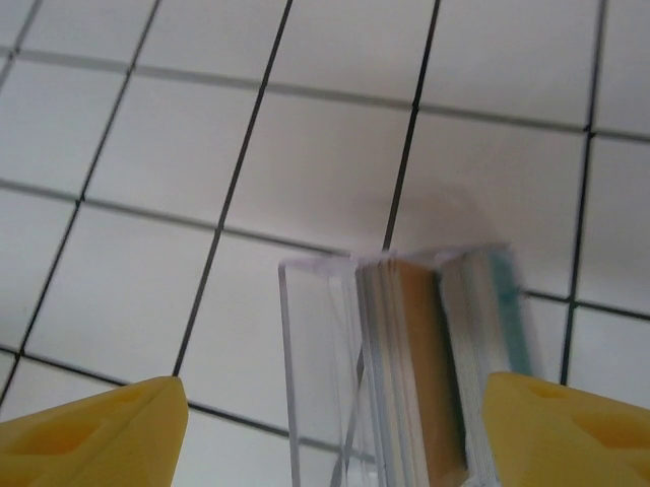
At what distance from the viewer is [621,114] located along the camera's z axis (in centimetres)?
22.8

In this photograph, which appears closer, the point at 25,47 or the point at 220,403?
the point at 220,403

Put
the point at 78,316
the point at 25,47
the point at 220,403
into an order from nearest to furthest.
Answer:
1. the point at 220,403
2. the point at 78,316
3. the point at 25,47

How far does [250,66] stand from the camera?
10.54 inches

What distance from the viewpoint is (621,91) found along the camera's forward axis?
23.1cm

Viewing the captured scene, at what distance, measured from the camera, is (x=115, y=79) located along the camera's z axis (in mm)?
280

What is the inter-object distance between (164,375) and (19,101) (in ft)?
0.745

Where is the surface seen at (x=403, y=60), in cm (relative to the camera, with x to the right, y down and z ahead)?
(5.0, -11.9, 25.4)

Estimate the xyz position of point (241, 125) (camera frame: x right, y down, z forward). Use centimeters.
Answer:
(-5.4, -7.9, 25.7)

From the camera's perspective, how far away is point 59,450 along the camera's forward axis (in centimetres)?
6.9

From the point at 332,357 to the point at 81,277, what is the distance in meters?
0.162

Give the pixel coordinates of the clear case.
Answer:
[315, 355]

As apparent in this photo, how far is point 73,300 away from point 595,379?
0.961ft

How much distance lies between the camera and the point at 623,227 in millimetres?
213

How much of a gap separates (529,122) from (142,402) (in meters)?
0.244

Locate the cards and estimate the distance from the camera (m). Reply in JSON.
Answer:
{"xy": [416, 345], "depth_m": 0.154}

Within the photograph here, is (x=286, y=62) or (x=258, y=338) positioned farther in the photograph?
(x=286, y=62)

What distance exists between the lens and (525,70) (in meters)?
0.242

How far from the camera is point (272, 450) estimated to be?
0.208m
